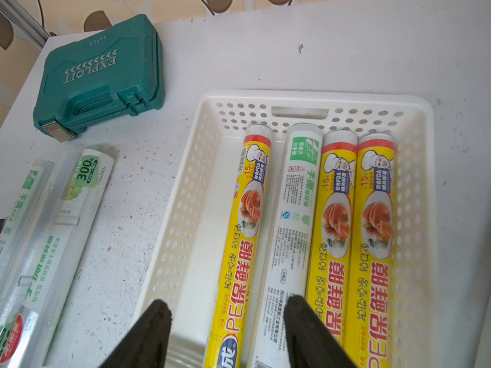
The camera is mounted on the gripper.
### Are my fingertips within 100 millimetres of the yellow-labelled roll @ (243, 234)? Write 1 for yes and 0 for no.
0

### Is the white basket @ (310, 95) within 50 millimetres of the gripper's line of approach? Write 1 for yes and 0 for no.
0

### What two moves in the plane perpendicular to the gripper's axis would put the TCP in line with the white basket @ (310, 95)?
Right: 10.4 centimetres / up: 6.7 centimetres.

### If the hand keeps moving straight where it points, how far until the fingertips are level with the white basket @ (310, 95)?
21.2 centimetres.

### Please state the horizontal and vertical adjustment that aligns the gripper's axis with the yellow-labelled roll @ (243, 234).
Right: 2.6 centimetres / down: 7.4 centimetres.

